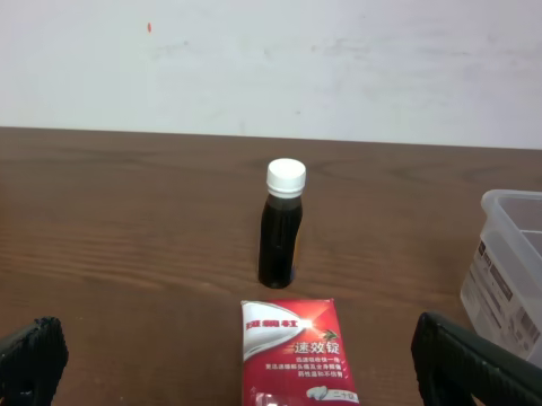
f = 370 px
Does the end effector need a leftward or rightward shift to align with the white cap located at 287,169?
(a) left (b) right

(b) right

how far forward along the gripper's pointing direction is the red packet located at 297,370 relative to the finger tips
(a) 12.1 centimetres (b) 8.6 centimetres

(b) 8.6 centimetres

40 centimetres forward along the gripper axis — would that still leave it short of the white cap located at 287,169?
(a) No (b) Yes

(a) No

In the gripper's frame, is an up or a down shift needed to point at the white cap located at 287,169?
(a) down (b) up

(a) down

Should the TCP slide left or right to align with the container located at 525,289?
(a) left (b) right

(b) right

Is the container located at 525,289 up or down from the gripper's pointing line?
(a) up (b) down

(b) down

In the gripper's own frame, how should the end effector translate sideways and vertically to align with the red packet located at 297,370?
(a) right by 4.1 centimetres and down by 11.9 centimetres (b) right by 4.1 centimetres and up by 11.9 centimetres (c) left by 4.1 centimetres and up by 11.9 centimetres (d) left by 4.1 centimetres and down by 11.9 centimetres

(a) right by 4.1 centimetres and down by 11.9 centimetres

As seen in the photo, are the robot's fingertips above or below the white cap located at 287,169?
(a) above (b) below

(b) below

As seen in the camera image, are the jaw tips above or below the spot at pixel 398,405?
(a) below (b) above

(b) above

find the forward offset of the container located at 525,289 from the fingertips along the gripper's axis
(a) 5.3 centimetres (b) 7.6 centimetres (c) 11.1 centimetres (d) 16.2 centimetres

(c) 11.1 centimetres

